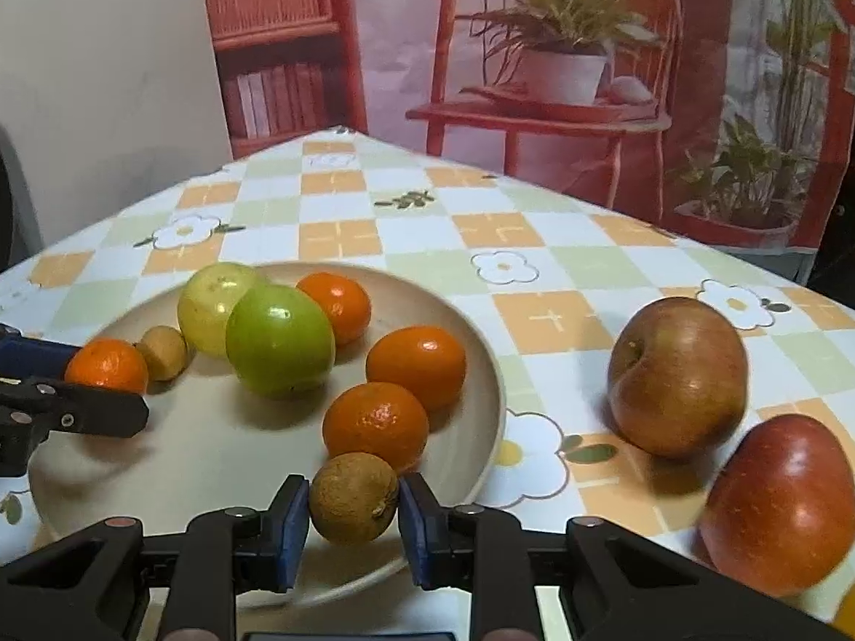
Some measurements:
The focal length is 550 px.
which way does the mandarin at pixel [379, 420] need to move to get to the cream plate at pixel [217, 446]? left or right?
left
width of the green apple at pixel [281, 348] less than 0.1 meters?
Yes
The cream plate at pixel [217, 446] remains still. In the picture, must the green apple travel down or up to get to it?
down
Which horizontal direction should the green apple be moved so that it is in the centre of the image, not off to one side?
right
